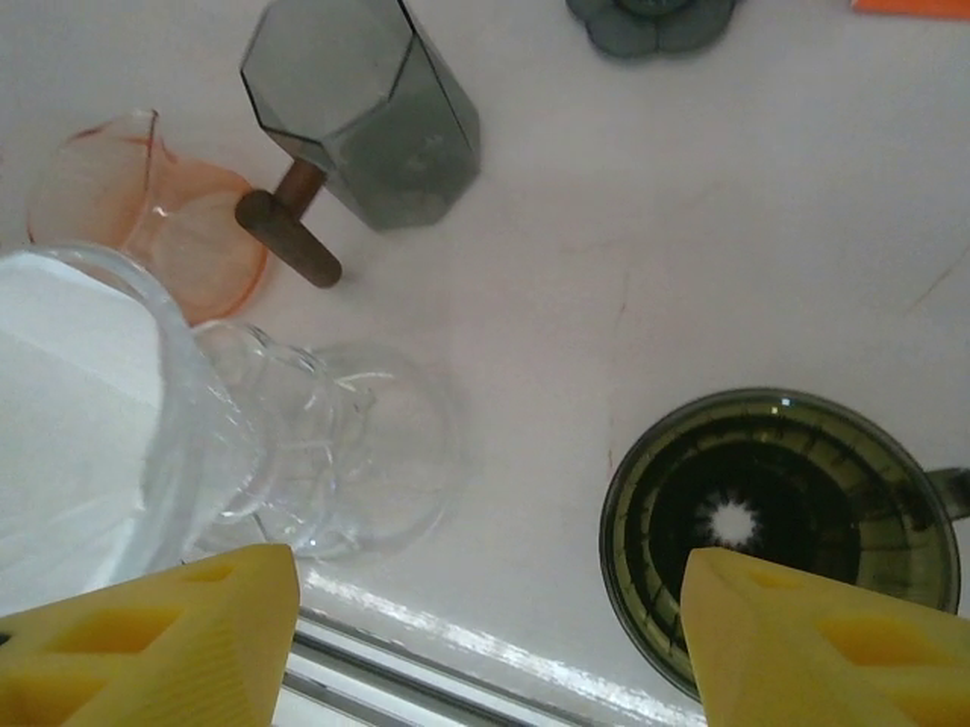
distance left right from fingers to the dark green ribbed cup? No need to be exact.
Right by 5 inches

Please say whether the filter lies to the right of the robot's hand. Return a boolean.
False

